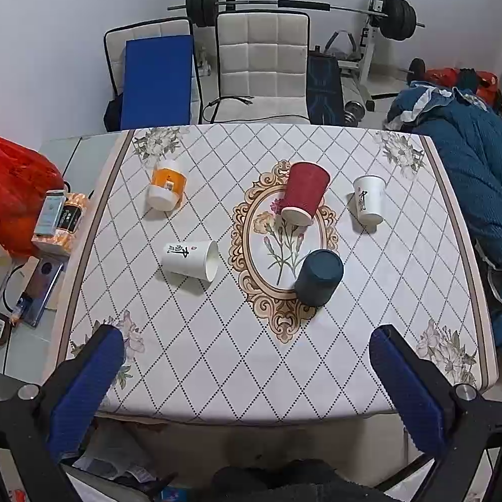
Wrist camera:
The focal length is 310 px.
Input: Direction in the image for moving the red bag at column 4, row 180 to the white cup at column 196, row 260? Answer up or down.
Output: down
Input: In the robot's view, is the white cup narrower than 0.038 m?
Output: no
Input: To reach the white cup, does the red bag at column 4, row 180 need to go left or right, judging by the image?
Output: right
